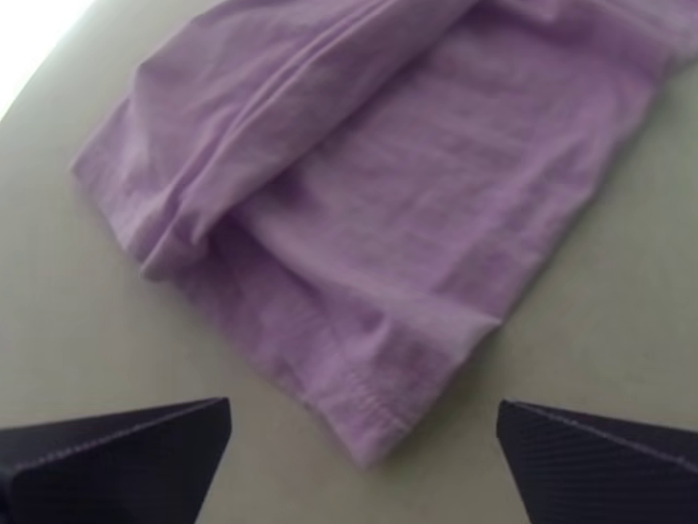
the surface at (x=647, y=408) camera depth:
6 inches
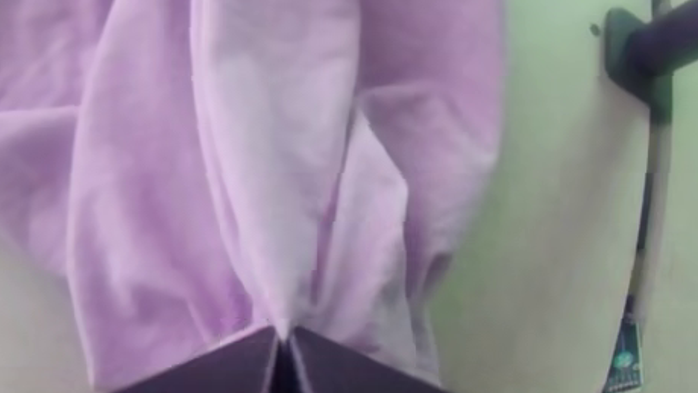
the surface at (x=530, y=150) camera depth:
9 inches
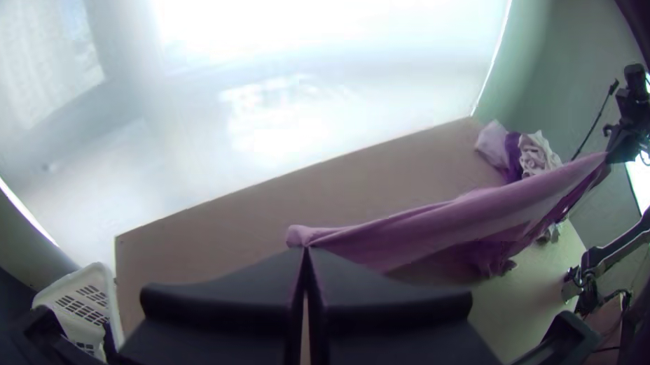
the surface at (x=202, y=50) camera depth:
15 inches
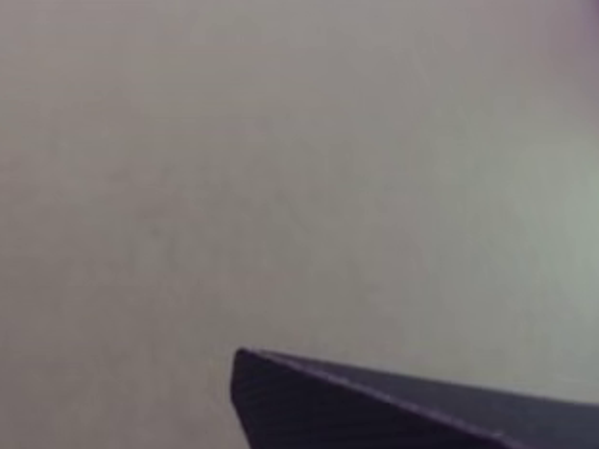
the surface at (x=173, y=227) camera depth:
13 inches
